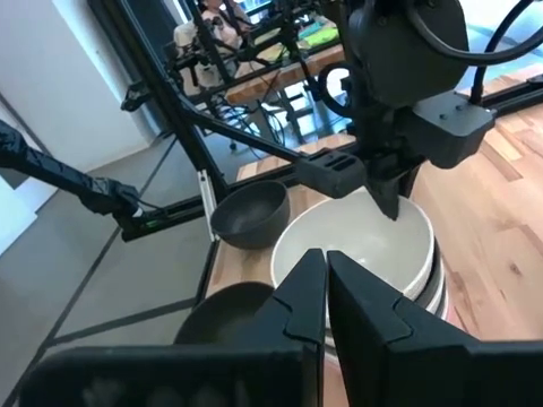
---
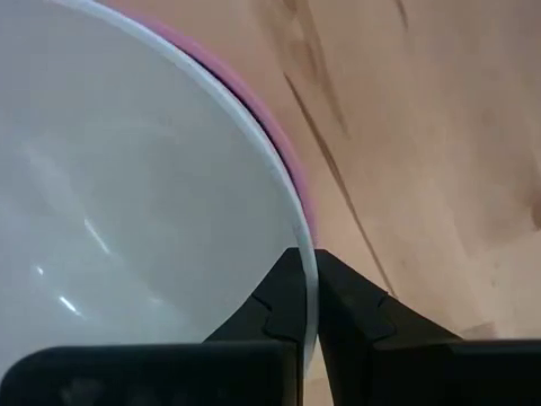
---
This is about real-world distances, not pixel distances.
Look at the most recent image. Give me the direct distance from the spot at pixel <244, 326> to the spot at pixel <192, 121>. A straight line from the spot at pixel <244, 326> to the spot at pixel <192, 121> would be 0.07 metres long.
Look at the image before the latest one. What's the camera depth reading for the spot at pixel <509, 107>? The distance between the lens and the spot at pixel <509, 107> is 0.69 metres.
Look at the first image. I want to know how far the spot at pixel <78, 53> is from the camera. The camera's distance to the spot at pixel <78, 53> comes out to 3.96 metres.
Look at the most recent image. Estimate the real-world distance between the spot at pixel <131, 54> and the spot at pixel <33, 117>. Taking depth into account, the spot at pixel <131, 54> and the spot at pixel <33, 117> are 0.04 metres apart.
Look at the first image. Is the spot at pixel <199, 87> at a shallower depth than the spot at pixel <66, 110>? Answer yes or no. yes
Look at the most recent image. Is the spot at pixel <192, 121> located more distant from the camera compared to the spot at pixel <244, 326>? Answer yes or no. yes
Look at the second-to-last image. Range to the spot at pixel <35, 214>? Seen from the camera, the spot at pixel <35, 214> lies at a depth of 4.31 metres.
